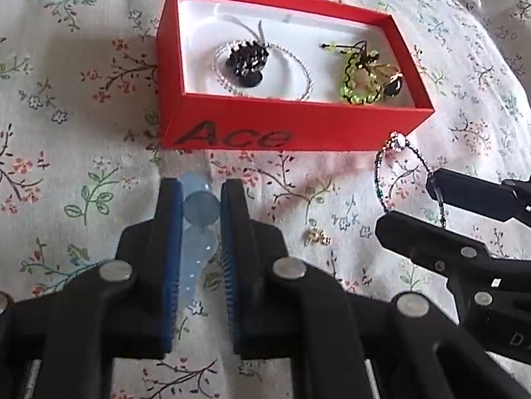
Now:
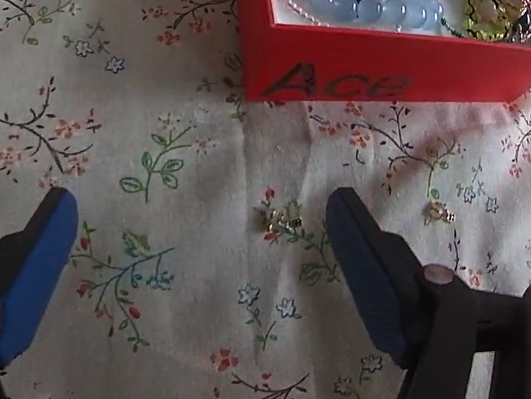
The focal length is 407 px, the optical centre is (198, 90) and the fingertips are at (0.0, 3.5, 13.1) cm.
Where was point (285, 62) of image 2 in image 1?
[192, 120]
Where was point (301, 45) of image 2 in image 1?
[205, 109]
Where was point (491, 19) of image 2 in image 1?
[366, 84]
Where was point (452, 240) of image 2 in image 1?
[329, 258]
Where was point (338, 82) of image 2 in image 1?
[233, 135]
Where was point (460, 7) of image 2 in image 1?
[338, 76]
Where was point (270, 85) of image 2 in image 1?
[181, 137]
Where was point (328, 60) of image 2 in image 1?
[225, 119]
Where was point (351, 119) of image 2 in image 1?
[244, 165]
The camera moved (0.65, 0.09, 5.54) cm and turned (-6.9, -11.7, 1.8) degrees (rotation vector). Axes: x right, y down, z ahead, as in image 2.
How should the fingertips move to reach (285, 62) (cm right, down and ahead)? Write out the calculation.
Same point in image 1: (192, 120)
Lens distortion: small
Corrected for the turn = (192, 120) rotated by (6.9, 11.7, -1.8) degrees = (276, 70)
Disparity in x = 276 - 285 = -9 px, too small to triangulate
Estimated depth: about 15.9 cm
Right of the camera = (x - centre x) * depth / focal length = (285 - 198) * 15.9 / 407 = 3.4 cm
Down from the camera = (y - centre y) * depth / focal length = (62 - 90) * 15.9 / 407 = -1.1 cm
From the fingertips = (right, down, depth) - fingertips = (3.4, -1.1, 15.9) - (0.0, 3.5, 13.1) = (3.4, -4.6, 2.8) cm
Between the fingers? no
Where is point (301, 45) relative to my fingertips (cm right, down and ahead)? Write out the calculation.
Same point in image 1: (205, 109)
Lens distortion: too large to triangulate
Estimated depth: about 14.9 cm
Right of the camera = (x - centre x) * depth / focal length = (301 - 198) * 14.9 / 407 = 3.8 cm
Down from the camera = (y - centre y) * depth / focal length = (45 - 90) * 14.9 / 407 = -1.6 cm
From the fingertips = (right, down, depth) - fingertips = (3.8, -1.6, 14.9) - (0.0, 3.5, 13.1) = (3.8, -5.1, 1.8) cm
Between the fingers? no
